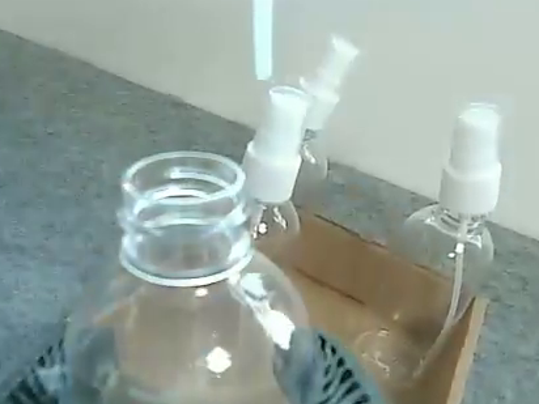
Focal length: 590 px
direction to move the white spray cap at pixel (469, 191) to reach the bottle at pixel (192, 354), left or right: left
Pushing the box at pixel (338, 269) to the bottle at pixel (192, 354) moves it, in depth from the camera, closer
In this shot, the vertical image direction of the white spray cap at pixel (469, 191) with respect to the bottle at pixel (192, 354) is up.
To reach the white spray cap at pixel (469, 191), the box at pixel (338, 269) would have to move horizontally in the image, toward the right.
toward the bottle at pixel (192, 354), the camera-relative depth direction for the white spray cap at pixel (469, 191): closer
